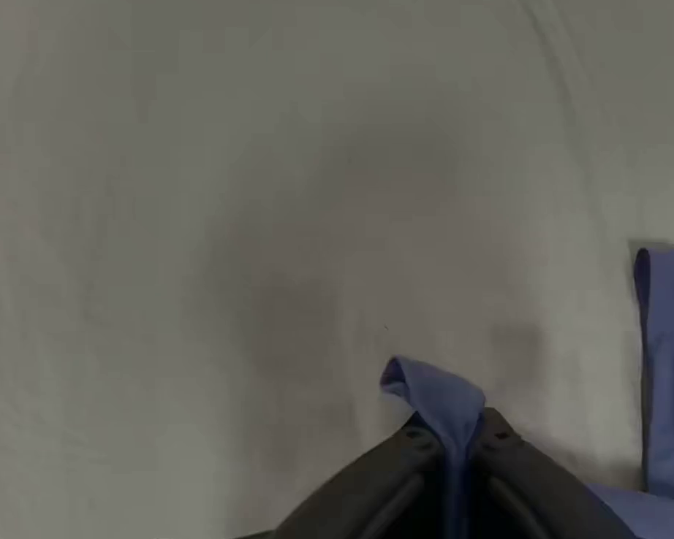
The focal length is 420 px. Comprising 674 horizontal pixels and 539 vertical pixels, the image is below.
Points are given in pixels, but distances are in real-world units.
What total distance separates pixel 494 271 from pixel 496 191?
0.034 meters

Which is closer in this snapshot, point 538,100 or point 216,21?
point 538,100

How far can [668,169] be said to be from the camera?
14.9 centimetres

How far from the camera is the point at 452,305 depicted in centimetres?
14.0

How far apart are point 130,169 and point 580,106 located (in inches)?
8.30

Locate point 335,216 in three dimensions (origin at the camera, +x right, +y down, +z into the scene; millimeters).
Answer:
(-1, -19, 154)

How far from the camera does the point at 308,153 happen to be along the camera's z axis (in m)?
0.164

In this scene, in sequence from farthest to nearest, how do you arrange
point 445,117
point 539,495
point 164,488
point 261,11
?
point 261,11 > point 445,117 > point 164,488 > point 539,495

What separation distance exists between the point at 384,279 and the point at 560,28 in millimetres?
180

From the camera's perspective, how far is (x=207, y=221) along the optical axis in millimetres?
159

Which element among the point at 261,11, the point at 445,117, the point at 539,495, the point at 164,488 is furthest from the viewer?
the point at 261,11

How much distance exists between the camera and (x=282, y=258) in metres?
0.151

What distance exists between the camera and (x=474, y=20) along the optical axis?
0.186 m

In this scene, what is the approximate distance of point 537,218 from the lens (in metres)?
0.147

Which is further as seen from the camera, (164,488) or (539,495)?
(164,488)

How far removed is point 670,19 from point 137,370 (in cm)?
37.3

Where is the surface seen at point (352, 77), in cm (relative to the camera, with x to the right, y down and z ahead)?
(0.4, -8.7, 17.6)

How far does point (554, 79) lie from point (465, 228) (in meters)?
0.100

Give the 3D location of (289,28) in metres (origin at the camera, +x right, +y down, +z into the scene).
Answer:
(-0.031, -0.121, 0.191)

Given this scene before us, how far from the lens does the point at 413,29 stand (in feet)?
0.607

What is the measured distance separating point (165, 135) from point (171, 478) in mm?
137

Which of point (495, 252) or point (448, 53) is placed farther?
point (448, 53)

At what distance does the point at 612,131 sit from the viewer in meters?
0.158
